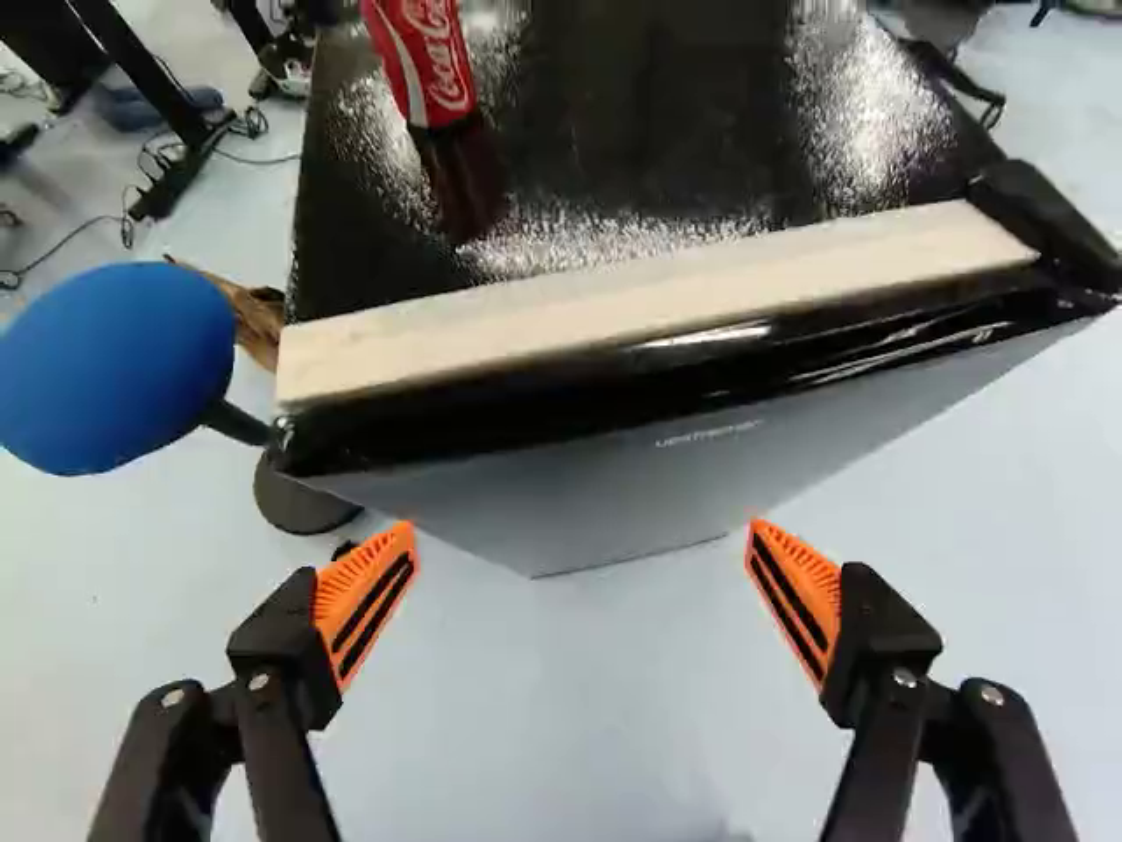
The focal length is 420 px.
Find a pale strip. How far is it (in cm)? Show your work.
Position in the image: (497, 325)
Opposite edges: (278, 370), (999, 227)
Size in pixels = sqrt((999 - 278)^2 + (370 - 227)^2) = 735 px
Physical size ≈ 42.3 cm
Distance = focal length * physical size / size in pixels = 420 * 42.3 / 735 = 24.2 cm
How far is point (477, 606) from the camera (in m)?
0.915
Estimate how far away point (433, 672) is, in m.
0.869
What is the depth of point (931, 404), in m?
0.318
